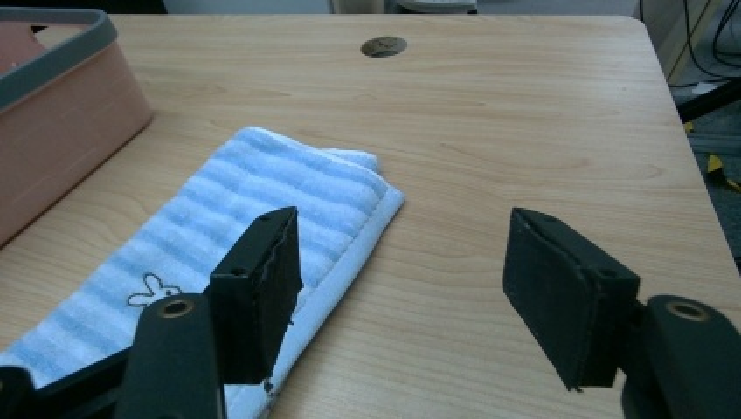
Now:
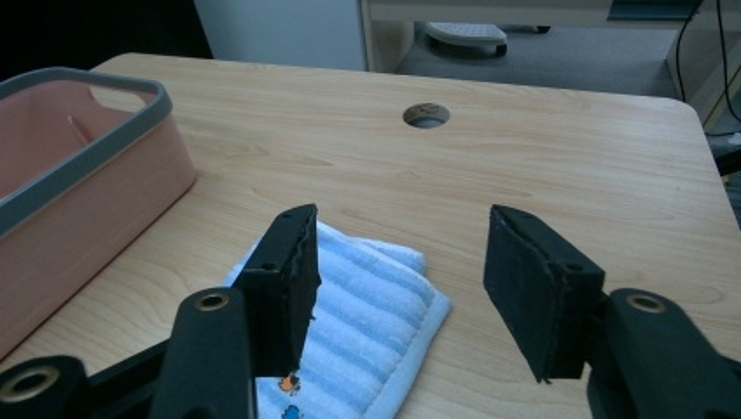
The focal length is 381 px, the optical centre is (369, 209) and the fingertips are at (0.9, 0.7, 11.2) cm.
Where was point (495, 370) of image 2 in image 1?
[447, 249]
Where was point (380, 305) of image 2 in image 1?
[332, 198]
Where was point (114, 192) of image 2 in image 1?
[60, 119]
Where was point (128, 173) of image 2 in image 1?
[74, 100]
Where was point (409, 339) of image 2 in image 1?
[361, 224]
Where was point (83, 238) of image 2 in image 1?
[30, 164]
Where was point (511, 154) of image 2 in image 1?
[466, 72]
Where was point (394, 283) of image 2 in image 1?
[346, 179]
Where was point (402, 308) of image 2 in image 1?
[354, 198]
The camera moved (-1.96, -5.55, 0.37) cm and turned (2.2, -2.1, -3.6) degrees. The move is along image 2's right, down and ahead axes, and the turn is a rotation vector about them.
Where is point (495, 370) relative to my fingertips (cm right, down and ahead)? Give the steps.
Same point in image 1: (447, 249)
Lens distortion: small
Corrected for the turn = (447, 249) rotated by (-2.2, 2.1, 3.6) degrees = (459, 270)
Parallax in y = 270 - 370 = -100 px
Pixels from centre = 270 - 209 = 61 px
Depth = (focal length · move down - pixels from centre · move ahead) / parallax = (381 · (-5.55) - 61 · 0.37) / (-100) = (-2114.55 - 22.57) / (-100) = -2137.12 / (-100) = 21.4 cm
Right of the camera = (x - centre x) · depth / focal length = (495 - 369) · 21.4 / 381 = 7.1 cm
Down from the camera = (y - centre y) · depth / focal length = (370 - 209) · 21.4 / 381 = 9.0 cm
From the fingertips = (right, down, depth) - fingertips = (7.1, 9.0, 21.4) - (0.9, 0.7, 11.2) = (6.2, 8.3, 10.2) cm
Between the fingers? no
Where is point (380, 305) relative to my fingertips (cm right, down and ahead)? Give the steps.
Same point in image 1: (332, 198)
Lens distortion: small
Corrected for the turn = (332, 198) rotated by (-2.2, 2.1, 3.6) degrees = (346, 211)
Parallax in y = 211 - 305 = -94 px
Pixels from centre = 211 - 209 = 2 px
Depth = (focal length · move down - pixels from centre · move ahead) / parallax = (381 · (-5.55) - 2 · 0.37) / (-94) = (-2114.55 - 0.74) / (-94) = -2115.29 / (-94) = 22.5 cm
Right of the camera = (x - centre x) · depth / focal length = (380 - 369) · 22.5 / 381 = 0.6 cm
Down from the camera = (y - centre y) · depth / focal length = (305 - 209) · 22.5 / 381 = 5.7 cm
From the fingertips = (right, down, depth) - fingertips = (0.6, 5.7, 22.5) - (0.9, 0.7, 11.2) = (-0.3, 5.0, 11.3) cm
Between the fingers? no
